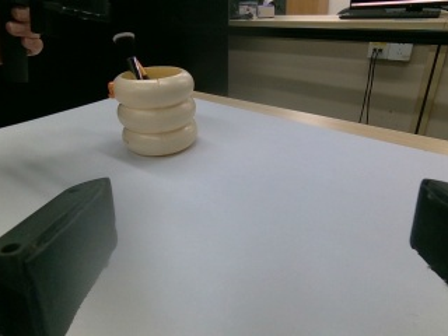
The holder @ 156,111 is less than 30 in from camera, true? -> Yes.
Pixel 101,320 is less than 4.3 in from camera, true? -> No.
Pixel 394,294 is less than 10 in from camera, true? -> Yes.
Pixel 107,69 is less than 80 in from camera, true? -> Yes.
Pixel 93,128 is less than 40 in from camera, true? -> Yes.
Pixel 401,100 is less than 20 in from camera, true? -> No.
